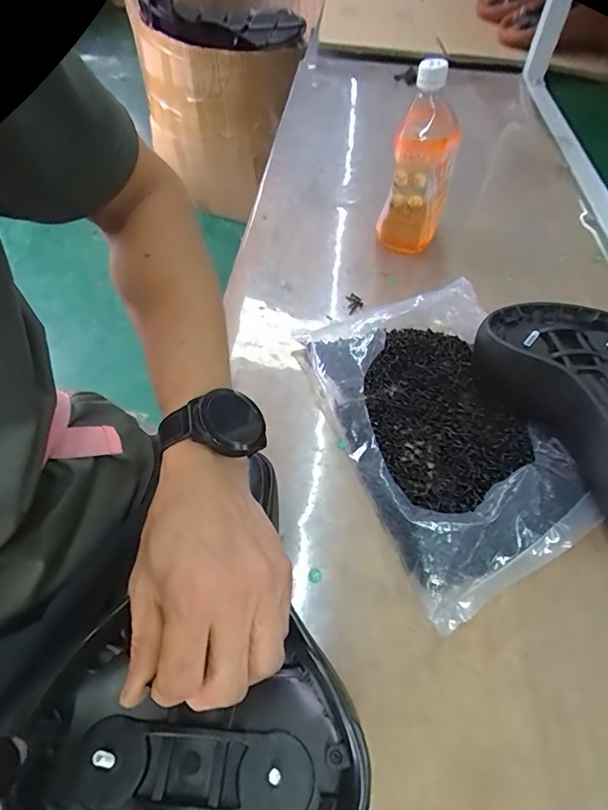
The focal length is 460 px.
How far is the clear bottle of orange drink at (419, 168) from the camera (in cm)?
55.8
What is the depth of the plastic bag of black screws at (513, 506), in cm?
43.2
